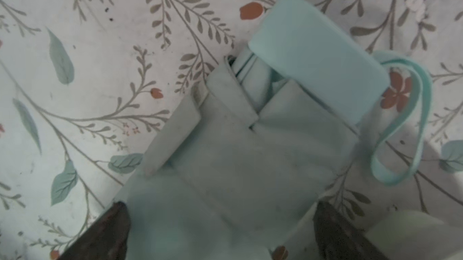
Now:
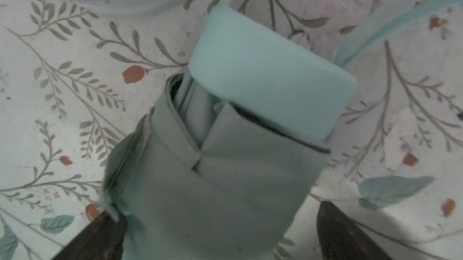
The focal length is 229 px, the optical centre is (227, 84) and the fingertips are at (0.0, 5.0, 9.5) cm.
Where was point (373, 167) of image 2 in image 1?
[459, 129]
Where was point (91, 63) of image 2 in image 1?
out of view
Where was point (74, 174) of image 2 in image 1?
[161, 109]
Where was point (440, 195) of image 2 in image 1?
out of view
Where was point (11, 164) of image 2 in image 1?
[94, 91]
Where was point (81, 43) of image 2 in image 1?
out of view
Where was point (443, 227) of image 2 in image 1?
out of view
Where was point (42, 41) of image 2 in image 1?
out of view
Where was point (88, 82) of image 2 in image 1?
[202, 13]
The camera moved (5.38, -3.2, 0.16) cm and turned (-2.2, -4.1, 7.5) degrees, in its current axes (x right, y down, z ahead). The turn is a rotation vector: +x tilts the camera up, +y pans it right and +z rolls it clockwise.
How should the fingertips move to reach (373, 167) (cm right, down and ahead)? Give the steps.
Same point in image 1: (459, 129)
Lens distortion: small
Corrected for the turn = (459, 129) rotated by (2.2, 4.1, -7.5) degrees = (497, 89)
Disparity in x = 497 - 373 = 124 px
Pixels from centre = 497 - 227 = 270 px
Depth = (focal length · move right - pixels from centre · move ahead) / disparity = (229 · 5.38 - 270 · 0.16) / 124 = (1232.02 - 43.2) / 124 = 1188.82 / 124 = 9.6 cm
Right of the camera ≈ 6.2 cm
Down from the camera ≈ 3.3 cm
From the fingertips = (right, down, depth) - fingertips = (6.2, 3.3, 9.6) - (0.0, 5.0, 9.5) = (6.2, -1.7, 0.1) cm
Would the fingertips close on that exact spot? no
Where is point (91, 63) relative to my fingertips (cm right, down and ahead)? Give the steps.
Same point in image 1: out of view, so can't triangulate
Depth by eye ≈ 9.9 cm
Right of the camera = (x - centre x) · depth / focal length = (91 - 227) · 9.9 / 229 = -5.9 cm
Down from the camera = (y - centre y) · depth / focal length = (63 - 84) · 9.9 / 229 = -0.9 cm
From the fingertips = (right, down, depth) - fingertips = (-5.9, -0.9, 9.9) - (0.0, 5.0, 9.5) = (-5.9, -5.9, 0.4) cm
Would the fingertips close on that exact spot? no
